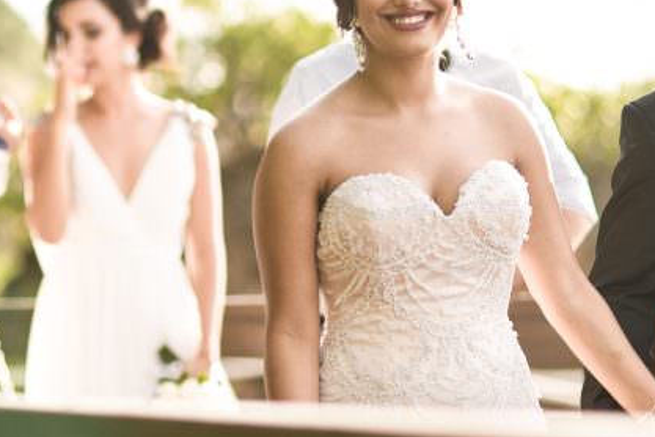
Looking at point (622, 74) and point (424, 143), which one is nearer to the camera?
point (424, 143)

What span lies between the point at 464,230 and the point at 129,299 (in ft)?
8.40

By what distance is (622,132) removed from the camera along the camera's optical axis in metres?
4.95

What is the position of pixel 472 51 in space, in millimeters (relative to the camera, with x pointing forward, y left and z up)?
(5489, -421, 489)

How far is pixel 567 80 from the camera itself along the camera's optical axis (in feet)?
86.0

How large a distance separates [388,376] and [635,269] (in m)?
0.89

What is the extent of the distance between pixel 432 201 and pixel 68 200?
262 cm

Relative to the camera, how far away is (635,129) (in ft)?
15.8

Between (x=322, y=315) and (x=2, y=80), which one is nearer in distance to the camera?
(x=322, y=315)

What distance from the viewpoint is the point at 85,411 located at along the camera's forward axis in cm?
219

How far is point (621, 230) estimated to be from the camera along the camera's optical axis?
15.7ft

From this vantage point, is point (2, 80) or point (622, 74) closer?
point (622, 74)

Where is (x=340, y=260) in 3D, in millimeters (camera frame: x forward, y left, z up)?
(4108, -27, -91)

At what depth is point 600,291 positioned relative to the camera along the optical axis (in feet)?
15.5

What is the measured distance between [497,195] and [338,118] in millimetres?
388

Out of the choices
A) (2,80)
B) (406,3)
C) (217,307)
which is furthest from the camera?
(2,80)

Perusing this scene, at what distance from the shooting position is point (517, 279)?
25.6 ft

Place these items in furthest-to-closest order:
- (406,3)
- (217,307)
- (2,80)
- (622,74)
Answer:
(2,80), (622,74), (217,307), (406,3)

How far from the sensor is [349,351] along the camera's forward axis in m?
4.17

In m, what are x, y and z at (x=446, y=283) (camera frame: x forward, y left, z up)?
(4.17, -0.26, -0.14)

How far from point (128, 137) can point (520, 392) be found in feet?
8.61

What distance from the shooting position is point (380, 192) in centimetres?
407

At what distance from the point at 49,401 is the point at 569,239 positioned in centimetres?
257
